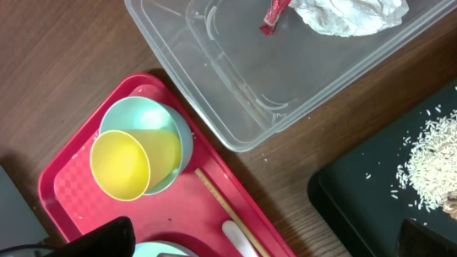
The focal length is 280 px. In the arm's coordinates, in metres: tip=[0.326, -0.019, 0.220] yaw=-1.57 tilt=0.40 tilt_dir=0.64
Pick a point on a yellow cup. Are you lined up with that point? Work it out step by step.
Yellow cup: pixel (135, 156)
Going straight down, the gripper lands at: (315, 138)
Gap right in the picture ≈ -0.194 m
Gap up in the picture ≈ -0.020 m
Picture right, in the arm's axes = (cos(yaw), sin(yaw)) = (cos(-1.57), sin(-1.57)) = (0.001, -1.000)
Picture up, in the arm's axes = (-sin(yaw), cos(yaw)) = (1.000, 0.001)
Move = gap right * picture right + gap up * picture up = -0.194 * (0.001, -1.000) + (-0.020) * (1.000, 0.001) = (-0.020, 0.194) m
New position = tip + move = (0.326, -0.019) + (-0.020, 0.194) = (0.306, 0.175) m
Distance to move = sqrt((-0.020)^2 + 0.194^2) = 0.195 m
Lined up (within 0.02 m)? 0.195 >= 0.02, so no
